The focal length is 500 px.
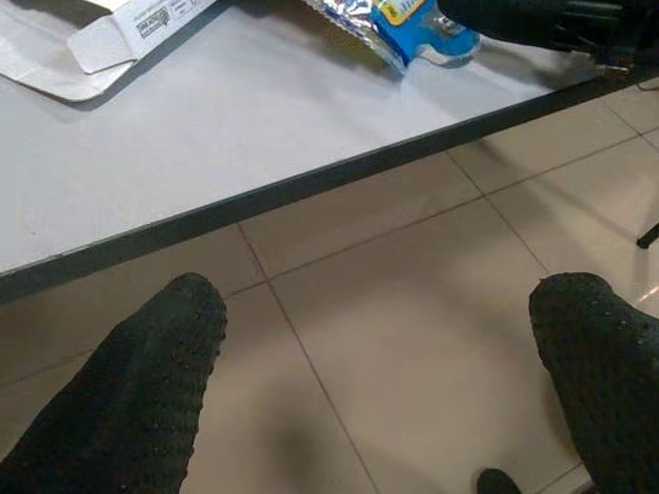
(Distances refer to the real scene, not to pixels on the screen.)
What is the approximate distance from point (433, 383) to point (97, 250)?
79.3 cm

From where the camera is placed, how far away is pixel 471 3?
0.220 meters

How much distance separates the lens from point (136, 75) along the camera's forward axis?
20.0 centimetres

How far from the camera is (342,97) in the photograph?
0.208 m

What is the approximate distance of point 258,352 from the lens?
2.858 ft

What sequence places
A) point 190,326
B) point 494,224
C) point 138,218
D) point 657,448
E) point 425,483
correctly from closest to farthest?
point 657,448
point 190,326
point 138,218
point 425,483
point 494,224

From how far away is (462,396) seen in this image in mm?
864

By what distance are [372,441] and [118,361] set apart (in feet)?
2.694

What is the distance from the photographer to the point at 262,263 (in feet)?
3.122

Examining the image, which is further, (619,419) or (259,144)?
(259,144)

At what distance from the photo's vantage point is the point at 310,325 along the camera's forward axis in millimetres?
903

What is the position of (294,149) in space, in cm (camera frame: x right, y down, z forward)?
(-1.3, -3.7, 19.0)

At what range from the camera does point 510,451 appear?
829 mm

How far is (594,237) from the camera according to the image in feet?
3.496

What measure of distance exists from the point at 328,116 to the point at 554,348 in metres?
0.139

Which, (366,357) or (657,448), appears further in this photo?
(366,357)

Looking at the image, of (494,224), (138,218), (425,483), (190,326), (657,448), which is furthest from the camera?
(494,224)

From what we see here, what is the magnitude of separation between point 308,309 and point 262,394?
17.4 cm

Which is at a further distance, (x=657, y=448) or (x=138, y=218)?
(x=138, y=218)

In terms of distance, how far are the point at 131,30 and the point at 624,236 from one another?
114.1cm

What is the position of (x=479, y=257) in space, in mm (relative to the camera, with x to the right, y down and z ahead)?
(303, 22, 1004)

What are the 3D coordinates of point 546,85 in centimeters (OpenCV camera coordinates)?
(9.9, -7.4, 22.8)
